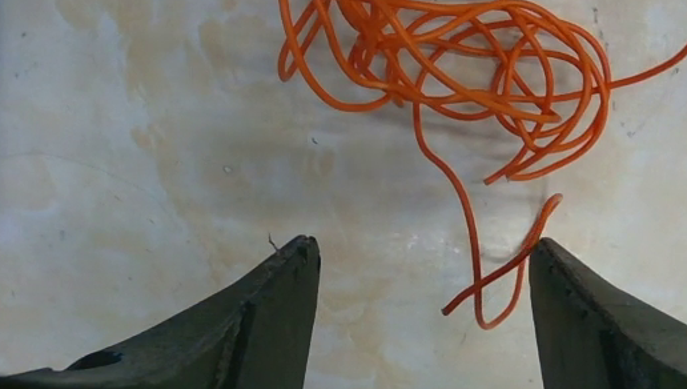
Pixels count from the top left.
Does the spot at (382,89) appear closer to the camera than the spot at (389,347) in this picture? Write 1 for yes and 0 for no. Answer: 1
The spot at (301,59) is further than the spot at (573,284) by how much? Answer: 5.2cm
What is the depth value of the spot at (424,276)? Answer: 18.3cm
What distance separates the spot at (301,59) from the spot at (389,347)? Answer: 9.8cm
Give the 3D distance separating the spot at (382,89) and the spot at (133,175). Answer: 8.0cm
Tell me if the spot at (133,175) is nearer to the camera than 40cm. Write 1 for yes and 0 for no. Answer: 1
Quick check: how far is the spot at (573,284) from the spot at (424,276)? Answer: 7.5cm
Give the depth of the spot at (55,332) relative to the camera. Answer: 20.5cm
